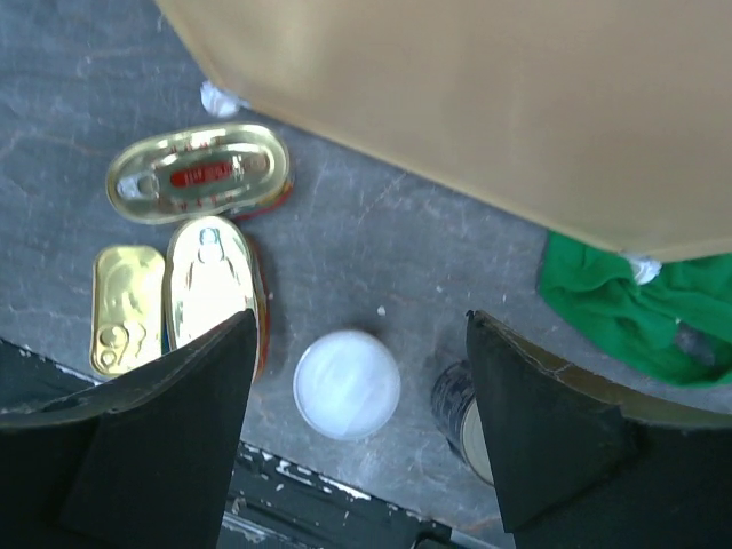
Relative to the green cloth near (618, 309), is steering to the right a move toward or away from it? toward
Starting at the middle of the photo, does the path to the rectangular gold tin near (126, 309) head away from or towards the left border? towards
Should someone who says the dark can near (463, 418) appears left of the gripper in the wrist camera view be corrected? yes
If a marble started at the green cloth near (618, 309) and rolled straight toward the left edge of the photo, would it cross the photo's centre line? yes
